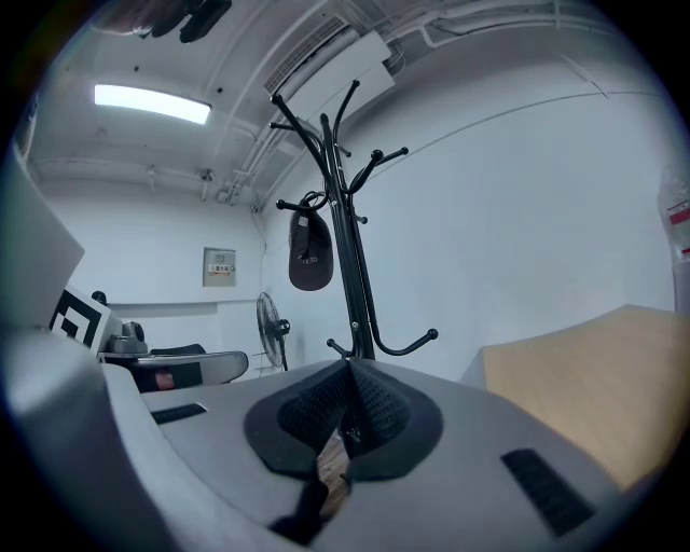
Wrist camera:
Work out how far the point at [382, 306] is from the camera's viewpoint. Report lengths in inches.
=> Approximately 47.0 in.
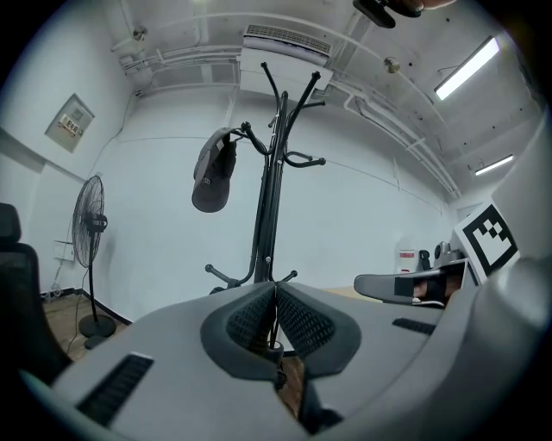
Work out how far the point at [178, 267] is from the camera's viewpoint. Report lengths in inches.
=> Approximately 37.8 in.
